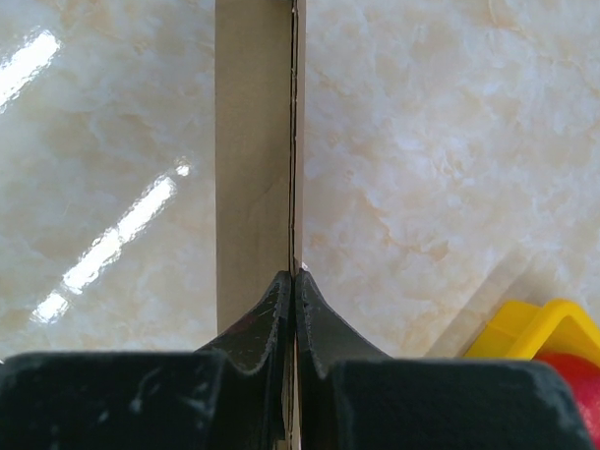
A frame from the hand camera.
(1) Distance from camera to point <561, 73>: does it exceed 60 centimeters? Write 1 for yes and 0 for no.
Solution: 0
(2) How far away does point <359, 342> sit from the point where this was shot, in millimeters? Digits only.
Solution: 81
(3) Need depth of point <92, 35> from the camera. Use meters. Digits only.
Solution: 0.251
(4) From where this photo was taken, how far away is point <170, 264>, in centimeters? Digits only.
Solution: 27.9
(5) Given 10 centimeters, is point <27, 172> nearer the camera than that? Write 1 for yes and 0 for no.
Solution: 0
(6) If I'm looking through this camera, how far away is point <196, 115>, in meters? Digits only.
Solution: 0.272
